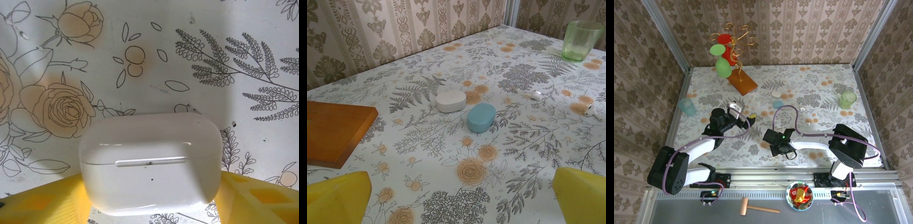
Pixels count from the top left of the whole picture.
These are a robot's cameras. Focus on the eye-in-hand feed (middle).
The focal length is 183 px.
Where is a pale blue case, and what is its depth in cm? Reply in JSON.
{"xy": [481, 117], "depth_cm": 30.6}
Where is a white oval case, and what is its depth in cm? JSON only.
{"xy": [451, 100], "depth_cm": 34.0}
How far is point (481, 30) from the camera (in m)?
0.731
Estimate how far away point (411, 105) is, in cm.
37.0
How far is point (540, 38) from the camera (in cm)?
64.7
